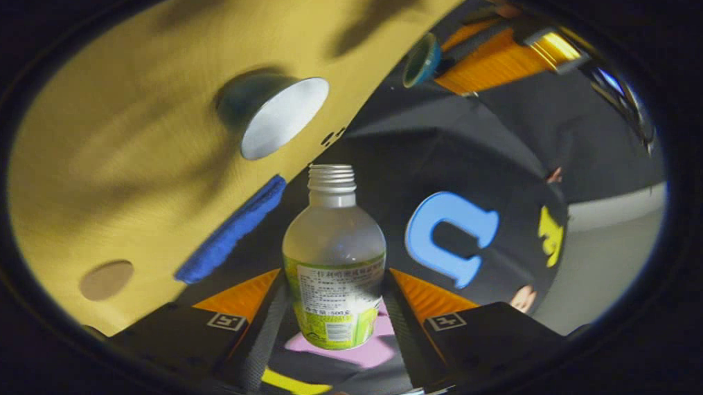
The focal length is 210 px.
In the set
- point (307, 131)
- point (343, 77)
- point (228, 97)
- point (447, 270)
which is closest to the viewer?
point (228, 97)

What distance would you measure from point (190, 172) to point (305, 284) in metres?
0.163

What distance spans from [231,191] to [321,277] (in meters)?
0.251

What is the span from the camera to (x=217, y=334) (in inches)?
1.96

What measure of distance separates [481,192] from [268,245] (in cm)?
66.0

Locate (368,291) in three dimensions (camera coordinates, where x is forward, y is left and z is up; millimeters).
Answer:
(115, -11, -64)

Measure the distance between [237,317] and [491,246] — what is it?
30.27 inches

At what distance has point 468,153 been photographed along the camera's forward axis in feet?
1.907

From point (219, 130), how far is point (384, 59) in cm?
37.7

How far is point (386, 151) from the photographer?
0.675 metres

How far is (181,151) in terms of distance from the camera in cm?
12.3

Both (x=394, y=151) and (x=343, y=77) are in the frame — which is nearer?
(x=343, y=77)

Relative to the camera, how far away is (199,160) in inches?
6.21

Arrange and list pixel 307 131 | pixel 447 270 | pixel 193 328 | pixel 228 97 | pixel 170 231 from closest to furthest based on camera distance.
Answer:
pixel 193 328 < pixel 228 97 < pixel 170 231 < pixel 307 131 < pixel 447 270

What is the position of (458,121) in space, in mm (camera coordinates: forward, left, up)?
(577, -358, 286)

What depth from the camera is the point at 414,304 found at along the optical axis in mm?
94

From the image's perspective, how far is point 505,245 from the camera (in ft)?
1.901

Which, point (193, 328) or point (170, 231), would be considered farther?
point (170, 231)

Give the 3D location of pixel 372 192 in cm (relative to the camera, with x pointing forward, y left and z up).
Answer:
(63.7, -6.5, 1.7)

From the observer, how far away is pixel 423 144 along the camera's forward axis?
62.8 centimetres

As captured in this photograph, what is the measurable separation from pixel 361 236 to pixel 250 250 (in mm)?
449

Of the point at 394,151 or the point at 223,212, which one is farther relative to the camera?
the point at 394,151

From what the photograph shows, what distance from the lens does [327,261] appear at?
0.106 m
